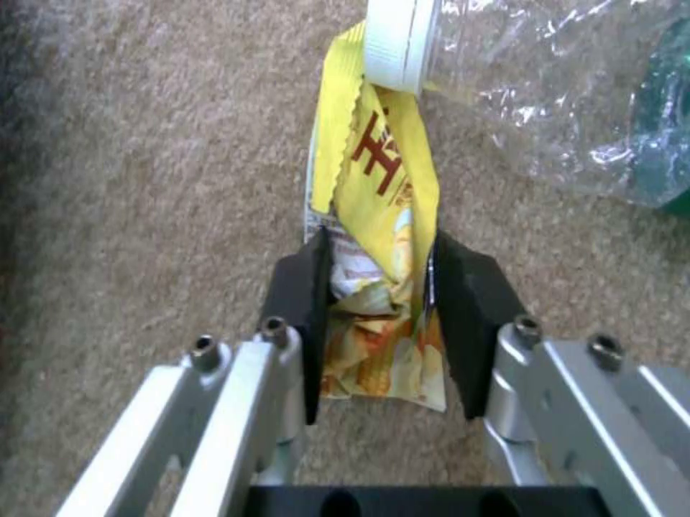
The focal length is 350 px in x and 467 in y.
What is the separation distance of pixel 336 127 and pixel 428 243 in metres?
0.047

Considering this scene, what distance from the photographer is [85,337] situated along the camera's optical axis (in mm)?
134

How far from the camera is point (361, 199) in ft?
0.428

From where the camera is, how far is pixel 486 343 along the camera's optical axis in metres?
0.088

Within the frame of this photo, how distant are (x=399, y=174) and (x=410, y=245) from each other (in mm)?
21

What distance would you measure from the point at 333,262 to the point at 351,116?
41mm

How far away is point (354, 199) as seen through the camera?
0.131 metres

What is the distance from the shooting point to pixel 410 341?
12.9 centimetres

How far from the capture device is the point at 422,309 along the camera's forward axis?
0.130 metres

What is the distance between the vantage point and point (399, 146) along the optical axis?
13.3 centimetres

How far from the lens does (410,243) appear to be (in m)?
0.129

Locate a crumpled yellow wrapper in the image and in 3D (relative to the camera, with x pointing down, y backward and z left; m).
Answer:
(380, 179), at (-0.021, -0.131, -0.013)

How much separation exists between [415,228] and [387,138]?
1.07 inches

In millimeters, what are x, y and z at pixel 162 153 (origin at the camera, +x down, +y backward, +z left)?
(-31, -144, 75)

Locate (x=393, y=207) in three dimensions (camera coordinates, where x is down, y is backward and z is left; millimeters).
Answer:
(-13, -130, -18)
